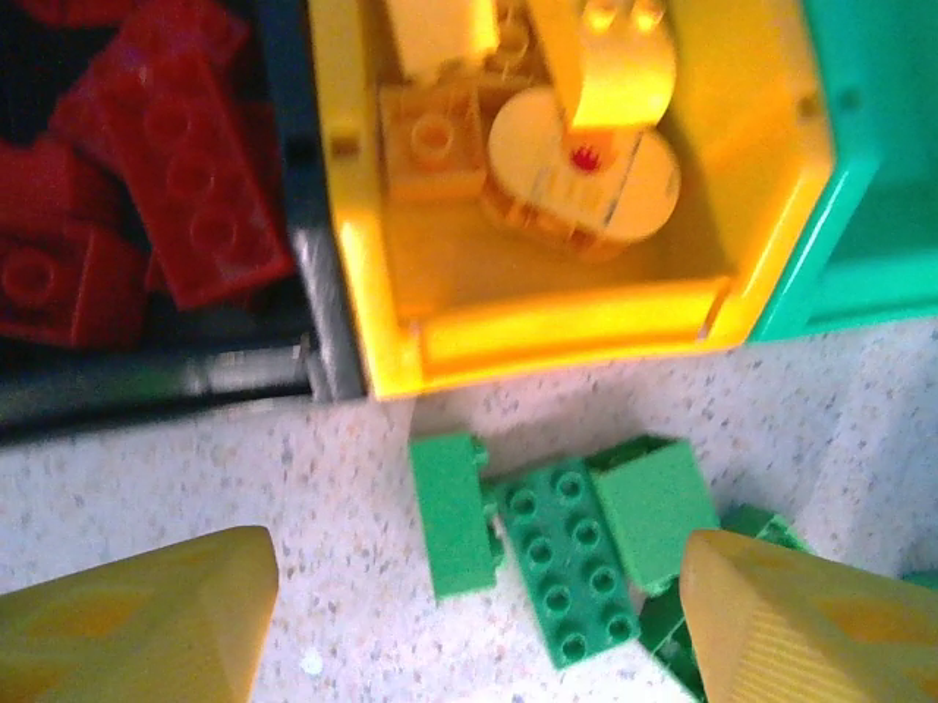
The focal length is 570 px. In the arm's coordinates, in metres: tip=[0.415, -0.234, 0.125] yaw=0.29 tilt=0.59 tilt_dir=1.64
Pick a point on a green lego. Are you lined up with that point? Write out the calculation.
Green lego: at (650, 484)
Spot straight below the gripper: (440, 491)
Offset right in the picture ≈ 0.066 m
Offset up in the picture ≈ 0.002 m
Picture right, in the arm's axes = (cos(yaw), sin(yaw)) = (cos(0.29), sin(0.29)) = (0.958, 0.286)
Picture up, in the arm's axes = (-sin(yaw), cos(yaw)) = (-0.286, 0.958)
Move = offset right × picture right + offset up × picture up = 0.066 × (0.958, 0.286) + 0.002 × (-0.286, 0.958) = (0.063, 0.021) m
Target = tip + move = (0.415, -0.234) + (0.063, 0.021) = (0.478, -0.213) m
Distance to move = √(0.063² + 0.021²) = 0.066 m
Lined up (within 0.02 m)? 0.066 ≥ 0.02, so no
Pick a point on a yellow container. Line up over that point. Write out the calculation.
Yellow container: at (708, 271)
Spot straight below the gripper: (440, 491)
Offset right in the picture ≈ 0.084 m
Offset up in the picture ≈ 0.069 m
Picture right, in the arm's axes = (cos(yaw), sin(yaw)) = (cos(0.29), sin(0.29)) = (0.958, 0.286)
Picture up, in the arm's axes = (-sin(yaw), cos(yaw)) = (-0.286, 0.958)
Move = offset right × picture right + offset up × picture up = 0.084 × (0.958, 0.286) + 0.069 × (-0.286, 0.958) = (0.061, 0.090) m
Target = tip + move = (0.415, -0.234) + (0.061, 0.090) = (0.476, -0.144) m
Distance to move = √(0.061² + 0.090²) = 0.109 m
Already lined up (within 0.02 m)? 0.109 ≥ 0.02, so no
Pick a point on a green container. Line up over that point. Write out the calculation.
Green container: at (865, 259)
Spot straight below the gripper: (440, 491)
Offset right in the picture ≈ 0.130 m
Offset up in the picture ≈ 0.071 m
Picture right, in the arm's axes = (cos(yaw), sin(yaw)) = (cos(0.29), sin(0.29)) = (0.958, 0.286)
Picture up, in the arm's axes = (-sin(yaw), cos(yaw)) = (-0.286, 0.958)
Move = offset right × picture right + offset up × picture up = 0.130 × (0.958, 0.286) + 0.071 × (-0.286, 0.958) = (0.104, 0.105) m
Target = tip + move = (0.415, -0.234) + (0.104, 0.105) = (0.519, -0.129) m
Distance to move = √(0.104² + 0.105²) = 0.148 m
Already lined up (within 0.02 m)? 0.148 ≥ 0.02, so no
